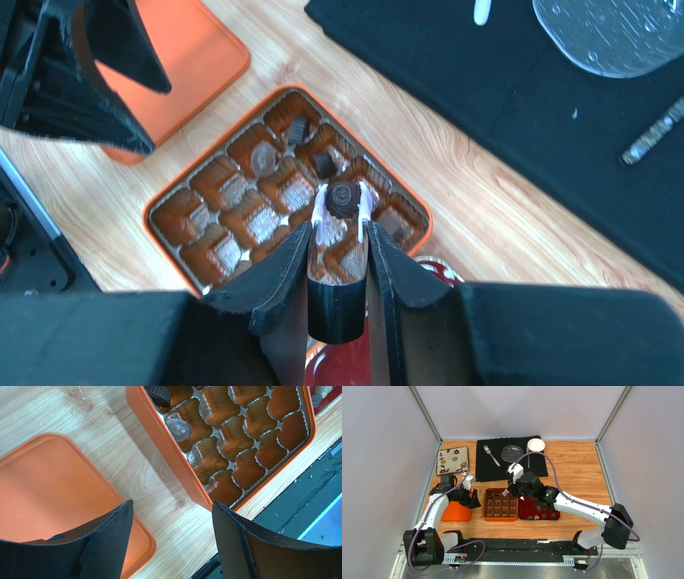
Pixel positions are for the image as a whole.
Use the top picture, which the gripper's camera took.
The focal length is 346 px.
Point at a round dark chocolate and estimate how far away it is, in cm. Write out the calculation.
Position in the image: (343, 198)
Endpoints: (339, 218), (345, 180)
Span in the image = √((345 - 339)² + (218 - 180)²) = 38 px
Physical span ≈ 1.5 cm
Distance from the camera = focal length · physical span / span in the image = 346 · 1.5 / 38 = 13.7 cm
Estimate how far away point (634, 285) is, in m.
0.302
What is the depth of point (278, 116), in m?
0.320
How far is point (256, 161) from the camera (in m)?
0.322
